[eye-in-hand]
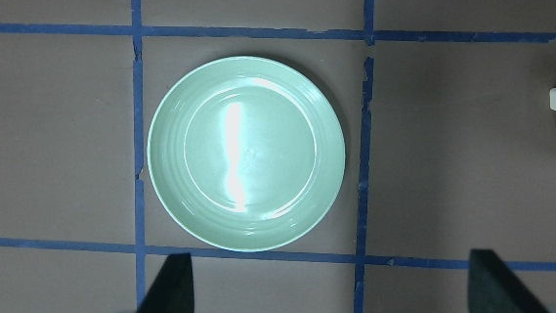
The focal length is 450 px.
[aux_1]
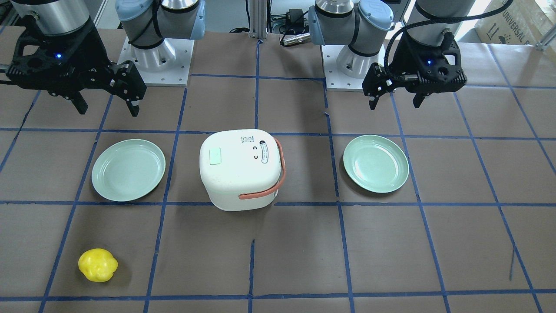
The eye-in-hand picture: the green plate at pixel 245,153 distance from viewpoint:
477 millimeters.
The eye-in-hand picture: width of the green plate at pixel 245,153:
203 millimeters.
